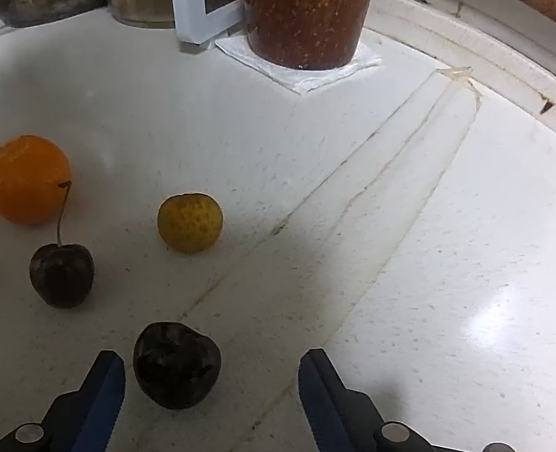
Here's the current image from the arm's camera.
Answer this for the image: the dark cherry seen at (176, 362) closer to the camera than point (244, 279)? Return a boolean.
True

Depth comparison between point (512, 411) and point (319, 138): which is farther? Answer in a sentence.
Point (319, 138) is further away.

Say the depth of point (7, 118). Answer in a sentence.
I'd say 22 centimetres.

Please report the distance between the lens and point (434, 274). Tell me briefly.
Roughly 17 centimetres.

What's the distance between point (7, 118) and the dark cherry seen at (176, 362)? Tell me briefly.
Roughly 23 centimetres.

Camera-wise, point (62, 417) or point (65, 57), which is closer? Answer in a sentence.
Point (62, 417) sits closer.

